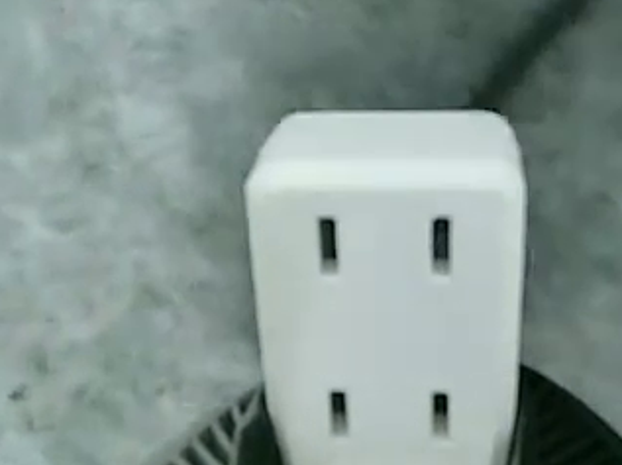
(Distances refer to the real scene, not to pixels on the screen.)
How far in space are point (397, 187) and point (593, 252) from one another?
0.096 feet

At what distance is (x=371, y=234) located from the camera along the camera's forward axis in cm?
9.4

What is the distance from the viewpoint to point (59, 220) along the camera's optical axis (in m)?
0.110

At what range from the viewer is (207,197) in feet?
0.348

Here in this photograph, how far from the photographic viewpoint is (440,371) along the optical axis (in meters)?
0.102

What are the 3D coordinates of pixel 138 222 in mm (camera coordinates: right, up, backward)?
(-20, 1, -109)

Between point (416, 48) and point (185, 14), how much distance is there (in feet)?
0.081

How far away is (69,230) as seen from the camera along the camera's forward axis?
0.110 m

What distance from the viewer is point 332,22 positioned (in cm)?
9.4

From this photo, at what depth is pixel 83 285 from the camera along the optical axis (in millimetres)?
114

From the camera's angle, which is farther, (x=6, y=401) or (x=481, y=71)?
(x=6, y=401)

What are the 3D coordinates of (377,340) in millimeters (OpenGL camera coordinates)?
(8, -12, -101)

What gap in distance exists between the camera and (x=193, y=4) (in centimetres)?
9.5

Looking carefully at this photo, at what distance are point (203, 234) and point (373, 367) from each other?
0.085 ft

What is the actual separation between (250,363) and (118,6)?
0.046 meters

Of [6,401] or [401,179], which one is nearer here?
[401,179]

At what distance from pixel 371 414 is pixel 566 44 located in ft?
0.158

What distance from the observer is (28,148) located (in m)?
0.105

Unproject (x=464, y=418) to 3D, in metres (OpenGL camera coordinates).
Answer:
(0.018, -0.022, -0.104)

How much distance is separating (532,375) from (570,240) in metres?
0.018
